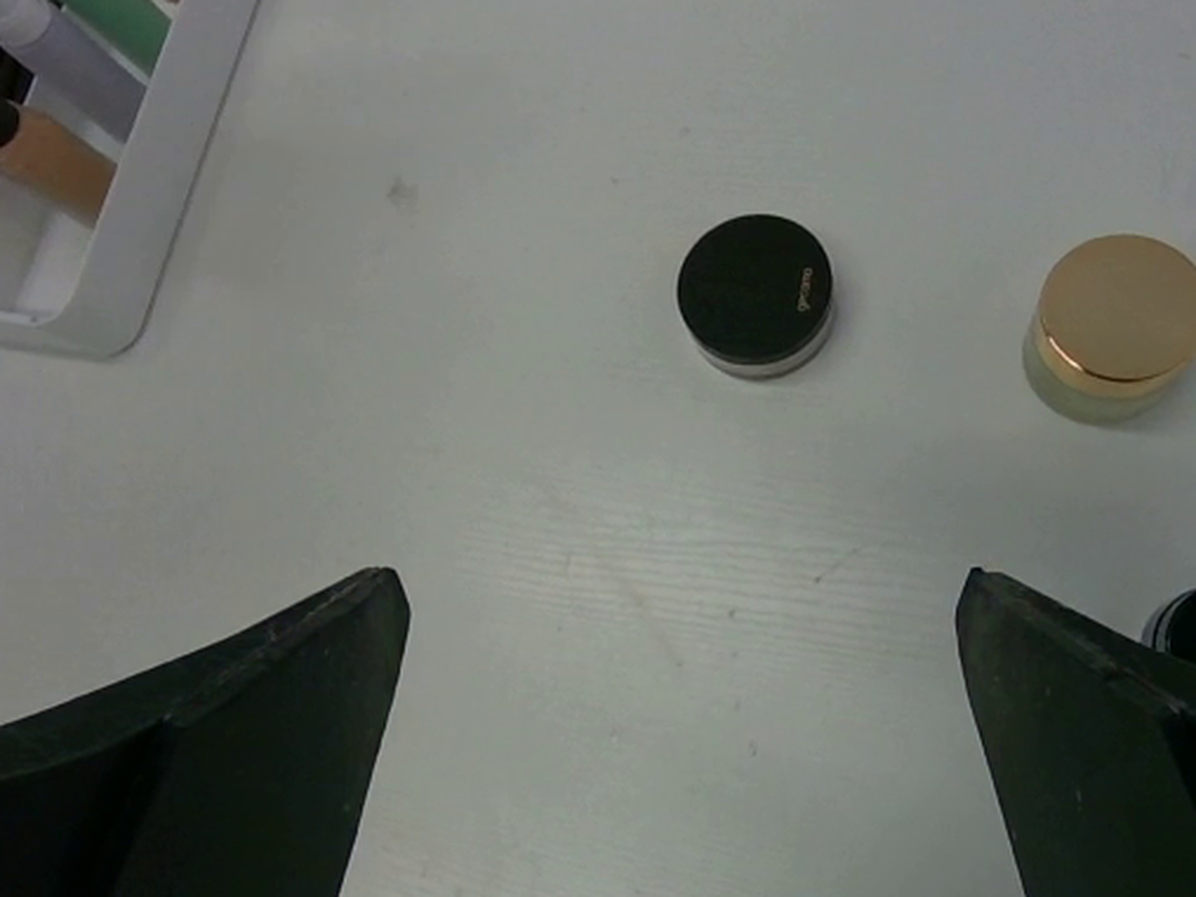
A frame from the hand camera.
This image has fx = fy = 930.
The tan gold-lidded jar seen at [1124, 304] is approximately 2.0 in in width.
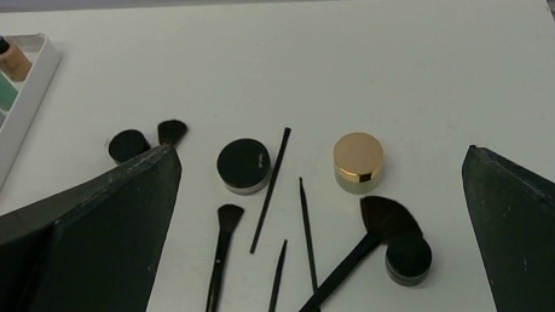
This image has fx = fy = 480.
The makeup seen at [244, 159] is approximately 2.4 in in width.
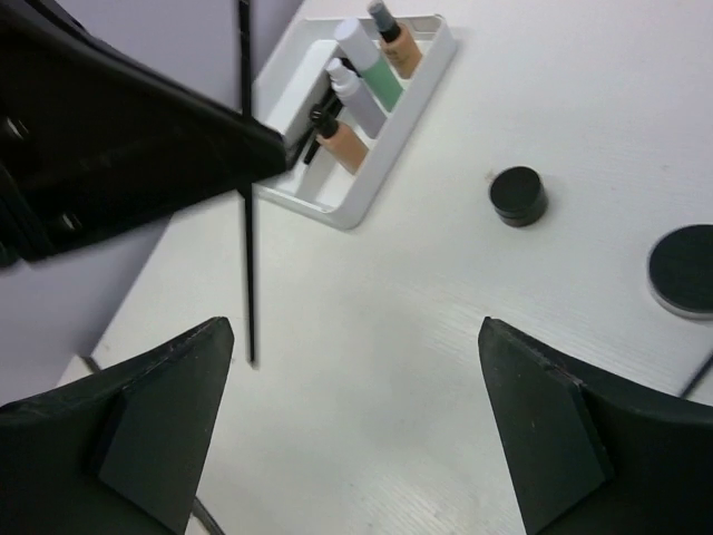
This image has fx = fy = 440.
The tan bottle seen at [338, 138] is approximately 1.2 in in width.
